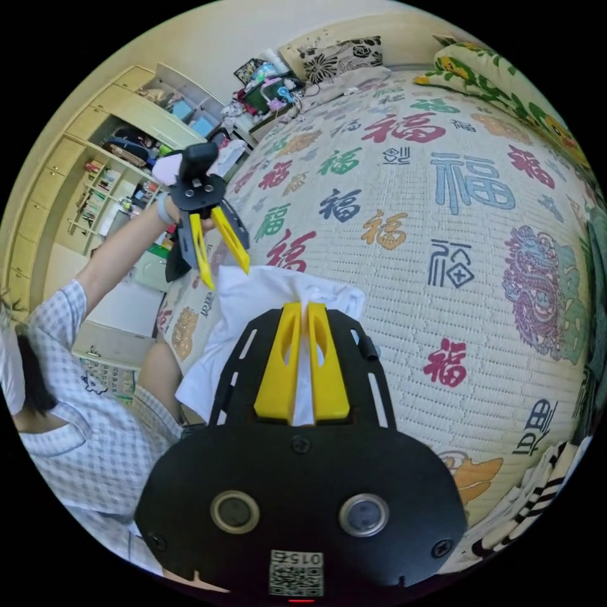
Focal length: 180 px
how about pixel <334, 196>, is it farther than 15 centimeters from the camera yes
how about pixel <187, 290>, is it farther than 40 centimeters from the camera yes
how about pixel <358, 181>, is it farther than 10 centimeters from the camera yes
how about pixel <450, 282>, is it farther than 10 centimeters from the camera yes
